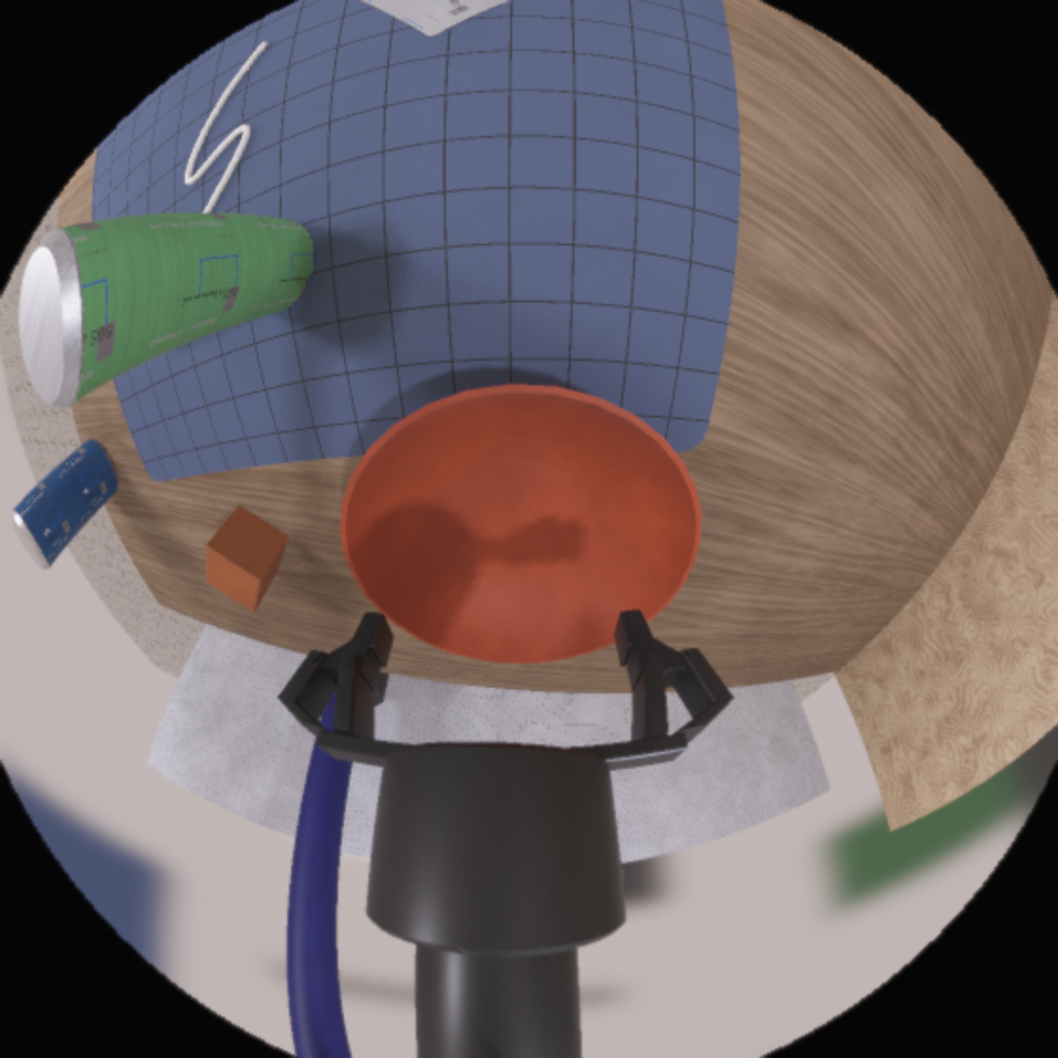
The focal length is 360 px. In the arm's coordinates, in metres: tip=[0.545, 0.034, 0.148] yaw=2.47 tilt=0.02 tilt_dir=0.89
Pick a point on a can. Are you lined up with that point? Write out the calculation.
Can: at (220, 301)
Spot straight below the gripper: (506, 496)
Gap right in the image ≈ -0.095 m
Gap up in the image ≈ 0.134 m
Image right, in the arm's axes = (cos(yaw), sin(yaw)) = (cos(2.47), sin(2.47)) = (-0.783, 0.622)
Image up, in the arm's axes = (-sin(yaw), cos(yaw)) = (-0.622, -0.783)
Move = gap right · image right + gap up · image up = -0.095 · (-0.783, 0.622) + 0.134 · (-0.622, -0.783) = (-0.009, -0.164) m
Goal = tip + move = (0.545, 0.034) + (-0.009, -0.164) = (0.536, -0.130) m
Length of the move = √((-0.009)² + (-0.164)²) = 0.164 m
Lined up (within 0.02 m)? 0.164 ≥ 0.02, so no
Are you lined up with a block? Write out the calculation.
Block: at (244, 558)
Spot straight below the gripper: (506, 496)
Gap right in the image ≈ -0.183 m
Gap up in the image ≈ -0.018 m
Image right, in the arm's axes = (cos(yaw), sin(yaw)) = (cos(2.47), sin(2.47)) = (-0.783, 0.622)
Image up, in the arm's axes = (-sin(yaw), cos(yaw)) = (-0.622, -0.783)
Move = gap right · image right + gap up · image up = -0.183 · (-0.783, 0.622) + (-0.018) · (-0.622, -0.783) = (0.154, -0.100) m
Goal = tip + move = (0.545, 0.034) + (0.154, -0.100) = (0.699, -0.066) m
Length of the move = √(0.154² + (-0.100)²) = 0.184 m
Lined up (within 0.02 m)? 0.184 ≥ 0.02, so no
